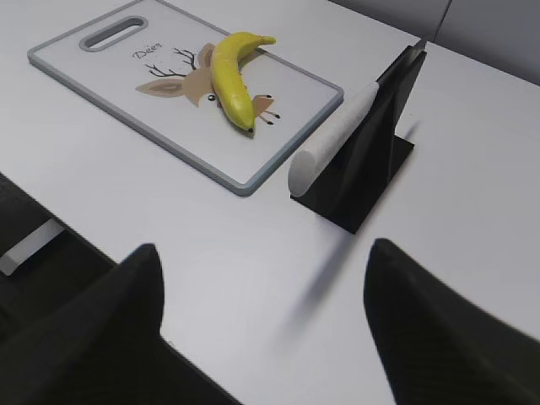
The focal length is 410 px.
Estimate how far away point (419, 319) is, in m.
0.087
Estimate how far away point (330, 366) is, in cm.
33.4
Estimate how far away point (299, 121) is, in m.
0.504
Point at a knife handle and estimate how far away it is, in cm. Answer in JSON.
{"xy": [333, 139], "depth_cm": 28.8}
